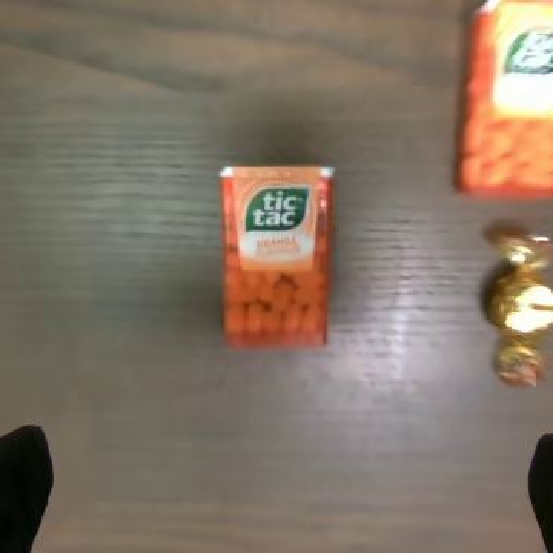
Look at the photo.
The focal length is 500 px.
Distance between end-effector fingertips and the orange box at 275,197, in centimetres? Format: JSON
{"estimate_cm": 9.4}
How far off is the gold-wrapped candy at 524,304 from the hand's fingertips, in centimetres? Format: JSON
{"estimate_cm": 12.4}
